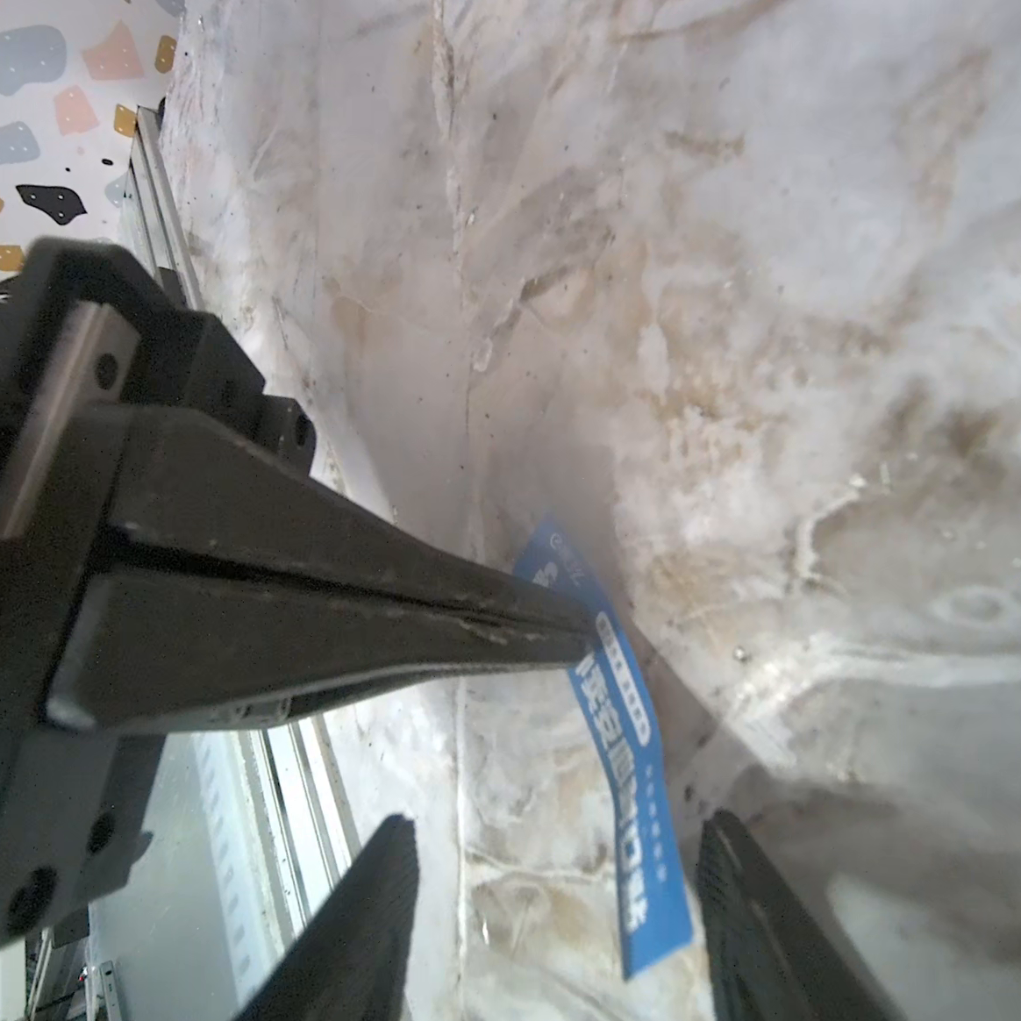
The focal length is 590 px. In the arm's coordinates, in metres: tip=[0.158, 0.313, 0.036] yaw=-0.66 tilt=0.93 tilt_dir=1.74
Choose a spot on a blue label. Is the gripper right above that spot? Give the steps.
Blue label: at (609, 685)
Going straight down, the gripper lands at: (632, 814)
Offset right in the image ≈ -0.006 m
Offset up in the image ≈ 0.021 m
Image right, in the arm's axes = (cos(yaw), sin(yaw)) = (cos(-0.66), sin(-0.66)) = (0.790, -0.613)
Image up, in the arm's axes = (-sin(yaw), cos(yaw)) = (0.613, 0.790)
Move = offset right * image right + offset up * image up = -0.006 * (0.790, -0.613) + 0.021 * (0.613, 0.790) = (0.008, 0.020) m
Target = tip + move = (0.158, 0.313) + (0.008, 0.020) = (0.166, 0.333) m
Distance to move = sqrt(0.008^2 + 0.020^2) = 0.022 m
Lined up (within 0.02 m)? 0.022 >= 0.02, so no
